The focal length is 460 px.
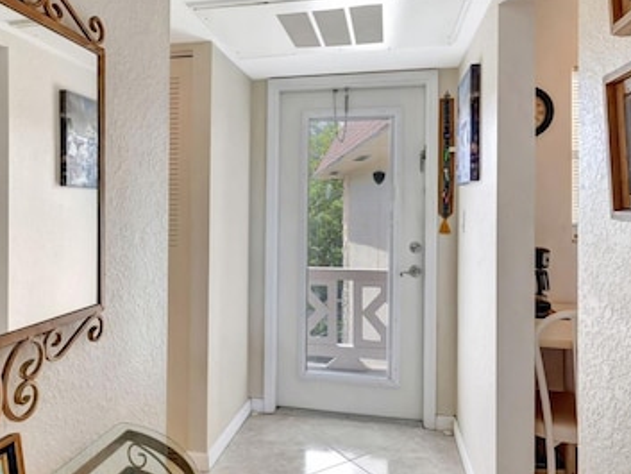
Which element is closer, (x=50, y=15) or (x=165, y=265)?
(x=50, y=15)

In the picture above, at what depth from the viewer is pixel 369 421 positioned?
3028 millimetres

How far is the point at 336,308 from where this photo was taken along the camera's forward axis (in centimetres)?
310

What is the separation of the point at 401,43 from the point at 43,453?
2.27m

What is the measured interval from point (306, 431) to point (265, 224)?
1.31 metres

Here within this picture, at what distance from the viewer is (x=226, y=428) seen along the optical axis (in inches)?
104

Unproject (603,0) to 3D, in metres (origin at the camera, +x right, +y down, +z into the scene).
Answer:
(0.57, -0.48, 0.96)

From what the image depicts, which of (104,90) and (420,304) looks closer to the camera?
(104,90)

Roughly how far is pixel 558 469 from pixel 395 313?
3.73ft

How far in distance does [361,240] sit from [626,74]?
2.30 meters

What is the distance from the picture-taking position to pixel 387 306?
10.0 feet

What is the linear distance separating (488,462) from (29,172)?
6.49 feet

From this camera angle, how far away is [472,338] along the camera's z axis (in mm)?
2350

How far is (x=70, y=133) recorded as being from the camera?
107cm

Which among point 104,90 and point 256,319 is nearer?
point 104,90

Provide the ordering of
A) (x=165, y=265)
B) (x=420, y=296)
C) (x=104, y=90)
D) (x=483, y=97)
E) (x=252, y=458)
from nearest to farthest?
1. (x=104, y=90)
2. (x=165, y=265)
3. (x=483, y=97)
4. (x=252, y=458)
5. (x=420, y=296)

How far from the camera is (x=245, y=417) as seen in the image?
9.70 ft

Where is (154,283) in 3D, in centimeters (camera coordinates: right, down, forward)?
(-55, 16, 154)

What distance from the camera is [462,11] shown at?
2037mm

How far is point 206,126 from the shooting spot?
2.35 m

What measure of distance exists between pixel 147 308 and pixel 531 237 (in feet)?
4.69

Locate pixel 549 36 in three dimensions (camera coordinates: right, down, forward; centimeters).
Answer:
(112, -97, 230)

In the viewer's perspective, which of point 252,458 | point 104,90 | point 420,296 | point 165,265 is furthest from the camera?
point 420,296
